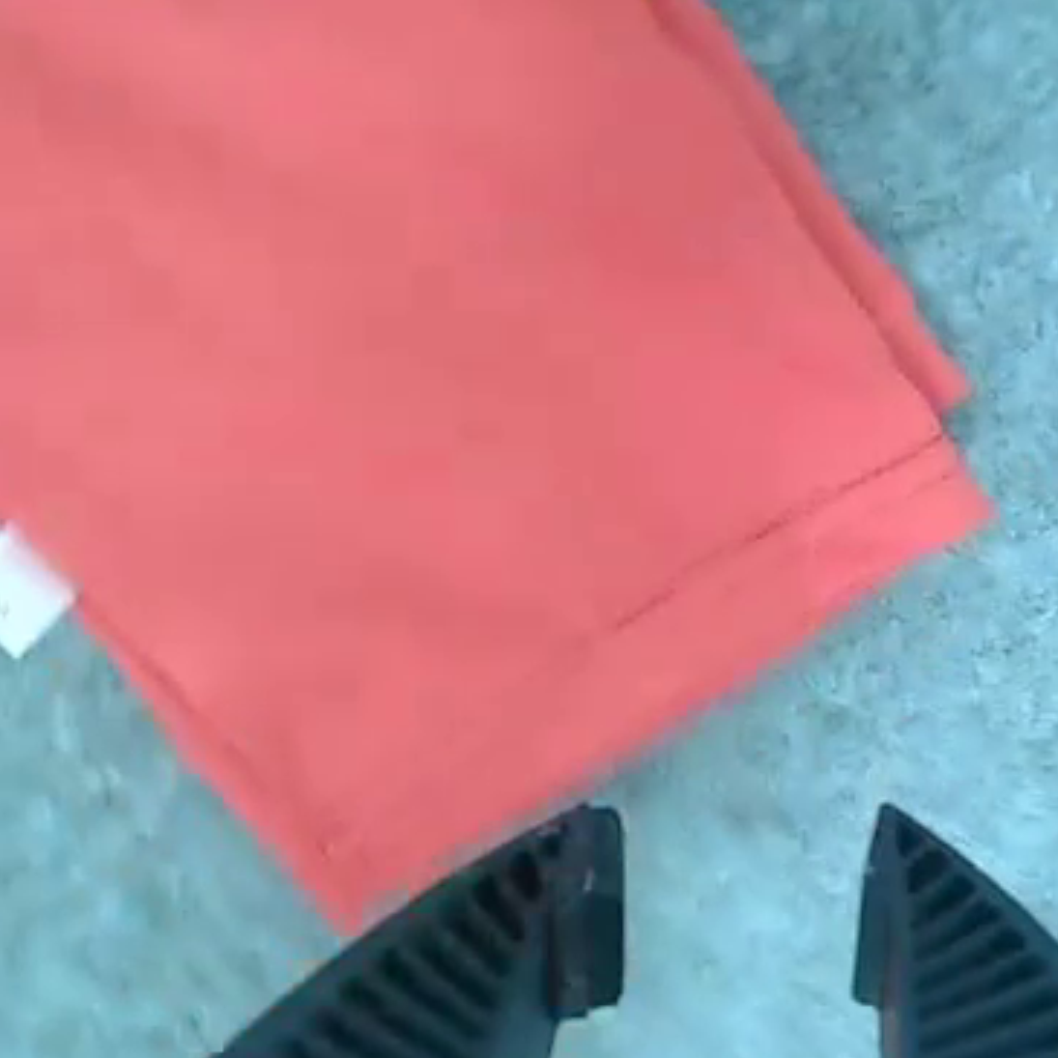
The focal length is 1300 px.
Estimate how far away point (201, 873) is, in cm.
25.1
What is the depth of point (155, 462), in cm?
20.5
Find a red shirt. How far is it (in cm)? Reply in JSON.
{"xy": [372, 375], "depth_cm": 20.8}
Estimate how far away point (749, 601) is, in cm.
22.6
